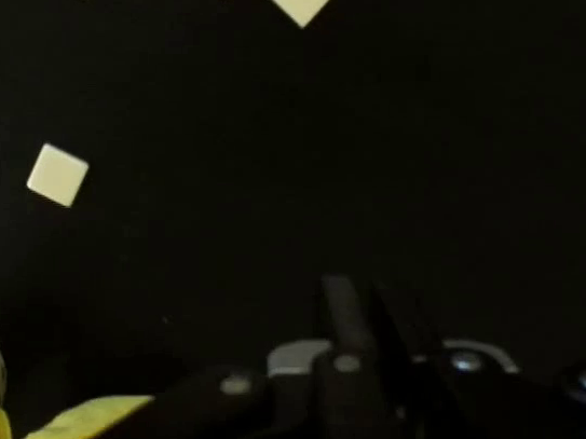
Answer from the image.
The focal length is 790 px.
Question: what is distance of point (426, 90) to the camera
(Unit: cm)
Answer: It's about 30.3 cm away.

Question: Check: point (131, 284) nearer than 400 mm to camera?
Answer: yep

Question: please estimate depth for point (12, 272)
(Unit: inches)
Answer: Around 12.4 in.

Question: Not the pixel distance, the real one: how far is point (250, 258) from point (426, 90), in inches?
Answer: 3.7 in or so.

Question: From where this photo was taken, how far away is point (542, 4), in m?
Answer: 0.296 m from the camera.

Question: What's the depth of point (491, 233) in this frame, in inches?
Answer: Around 12.7 in.

